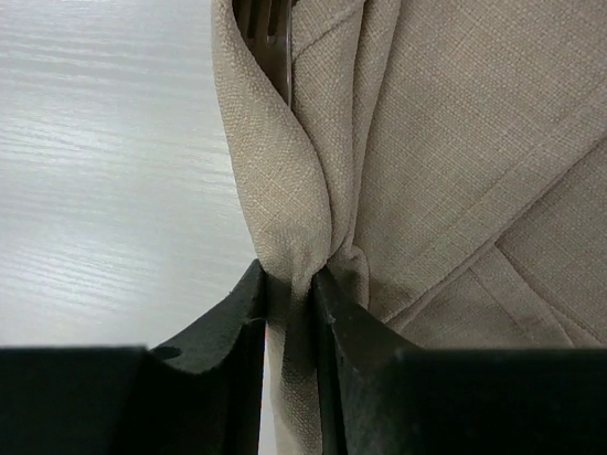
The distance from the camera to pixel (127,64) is 15.4 cm.
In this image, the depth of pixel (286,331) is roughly 13.7 cm.
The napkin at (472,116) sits 12.2 cm from the camera.
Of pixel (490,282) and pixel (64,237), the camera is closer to pixel (490,282).
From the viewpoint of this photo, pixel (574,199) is 12.2 cm away.
